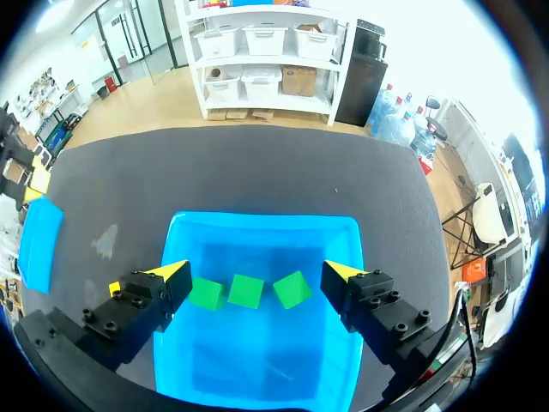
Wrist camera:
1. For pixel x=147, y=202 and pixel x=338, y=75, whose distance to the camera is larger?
pixel x=338, y=75
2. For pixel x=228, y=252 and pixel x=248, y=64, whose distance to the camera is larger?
pixel x=248, y=64
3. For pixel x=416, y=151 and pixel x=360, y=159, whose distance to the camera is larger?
pixel x=416, y=151
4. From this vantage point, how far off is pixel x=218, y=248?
about 204 mm
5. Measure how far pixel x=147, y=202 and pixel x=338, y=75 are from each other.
about 1444 mm
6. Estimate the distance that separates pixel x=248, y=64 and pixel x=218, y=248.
about 1553 mm
